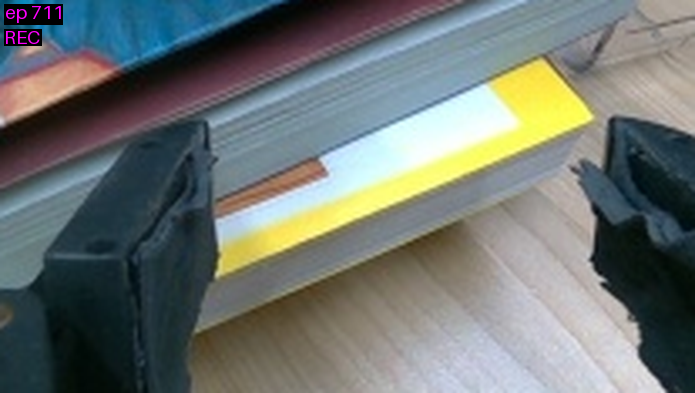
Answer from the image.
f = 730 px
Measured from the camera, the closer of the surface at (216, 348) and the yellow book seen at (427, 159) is the yellow book seen at (427, 159).
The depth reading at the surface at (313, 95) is 133mm.
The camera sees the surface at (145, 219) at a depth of 74mm.
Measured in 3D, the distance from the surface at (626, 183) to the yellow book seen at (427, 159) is 61mm.
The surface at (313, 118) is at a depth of 138mm.
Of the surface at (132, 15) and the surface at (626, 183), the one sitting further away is the surface at (132, 15).
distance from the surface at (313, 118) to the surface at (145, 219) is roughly 68mm
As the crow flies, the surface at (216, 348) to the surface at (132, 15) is 90mm.
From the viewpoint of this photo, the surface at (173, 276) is 78mm away.
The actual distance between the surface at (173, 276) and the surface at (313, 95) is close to 63mm.
